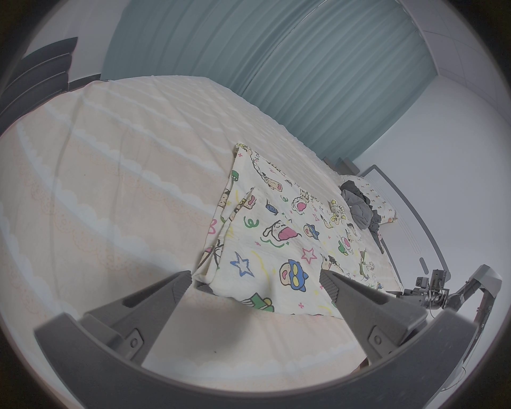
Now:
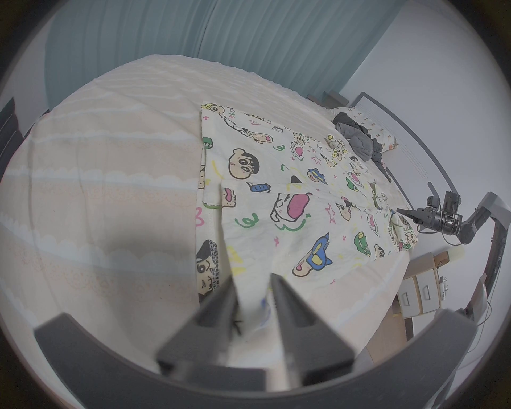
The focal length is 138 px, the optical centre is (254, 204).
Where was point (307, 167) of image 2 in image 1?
[305, 222]
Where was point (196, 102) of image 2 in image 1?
[231, 141]
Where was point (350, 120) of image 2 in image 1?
[356, 189]
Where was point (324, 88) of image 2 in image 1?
[340, 154]
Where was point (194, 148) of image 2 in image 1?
[220, 180]
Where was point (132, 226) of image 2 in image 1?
[153, 222]
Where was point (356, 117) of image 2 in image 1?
[363, 187]
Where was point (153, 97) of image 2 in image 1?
[198, 121]
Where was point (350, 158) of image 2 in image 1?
[347, 224]
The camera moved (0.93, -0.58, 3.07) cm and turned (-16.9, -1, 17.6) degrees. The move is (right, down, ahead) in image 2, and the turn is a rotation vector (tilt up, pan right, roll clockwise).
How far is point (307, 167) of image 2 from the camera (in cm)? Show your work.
Same point in image 1: (305, 222)
Lens distortion: small
Corrected for the turn = (305, 222) rotated by (16.9, 1, -17.6) degrees = (306, 164)
Disparity in y = 164 - 167 = -3 px, too small to triangulate
Depth: about 24.6 cm
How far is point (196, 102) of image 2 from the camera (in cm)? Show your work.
Same point in image 1: (231, 141)
Lens distortion: too large to triangulate
Depth: about 22.9 cm
